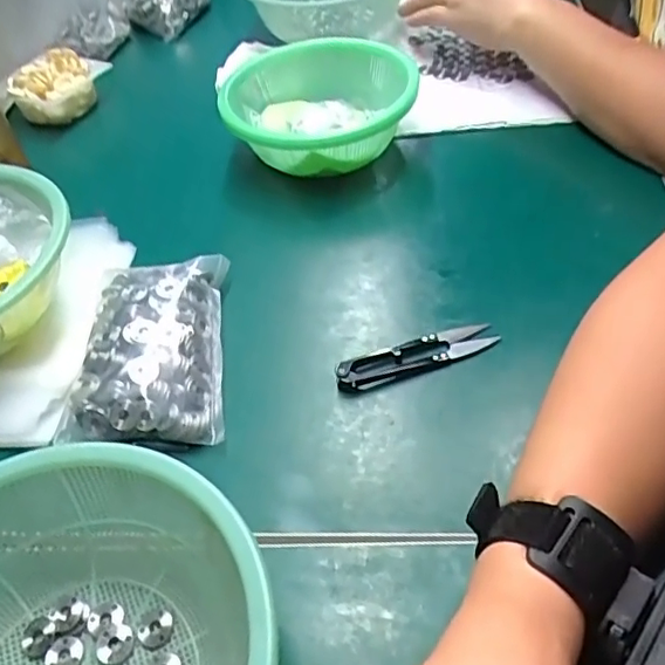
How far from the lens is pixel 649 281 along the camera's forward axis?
12.69 inches

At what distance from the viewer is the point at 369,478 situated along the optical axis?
0.357m

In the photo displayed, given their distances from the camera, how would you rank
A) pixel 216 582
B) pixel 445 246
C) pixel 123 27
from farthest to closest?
pixel 123 27 → pixel 445 246 → pixel 216 582

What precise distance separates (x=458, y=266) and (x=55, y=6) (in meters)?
0.587

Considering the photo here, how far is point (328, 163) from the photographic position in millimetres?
519

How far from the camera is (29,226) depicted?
1.560 feet

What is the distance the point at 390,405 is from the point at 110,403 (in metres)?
0.163

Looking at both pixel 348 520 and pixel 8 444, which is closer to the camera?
pixel 348 520

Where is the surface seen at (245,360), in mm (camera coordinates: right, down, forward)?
(-56, 18, 417)

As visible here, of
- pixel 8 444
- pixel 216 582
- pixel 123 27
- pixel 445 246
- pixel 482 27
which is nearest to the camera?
pixel 216 582

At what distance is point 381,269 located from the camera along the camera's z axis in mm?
463

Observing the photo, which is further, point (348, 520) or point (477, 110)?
point (477, 110)

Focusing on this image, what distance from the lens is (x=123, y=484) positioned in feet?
1.034

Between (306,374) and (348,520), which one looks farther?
(306,374)

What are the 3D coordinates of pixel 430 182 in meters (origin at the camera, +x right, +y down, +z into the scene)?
(0.080, -0.123, 0.533)

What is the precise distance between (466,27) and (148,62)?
0.381m

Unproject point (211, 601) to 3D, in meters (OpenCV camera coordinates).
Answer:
(-0.058, 0.129, 0.312)

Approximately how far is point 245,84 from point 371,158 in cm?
14.7

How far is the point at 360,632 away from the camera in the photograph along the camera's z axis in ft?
0.999

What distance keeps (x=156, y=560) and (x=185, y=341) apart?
13.4 centimetres

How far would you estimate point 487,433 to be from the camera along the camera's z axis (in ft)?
1.224

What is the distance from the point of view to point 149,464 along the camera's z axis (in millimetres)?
298

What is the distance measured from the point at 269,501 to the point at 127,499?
0.073 metres
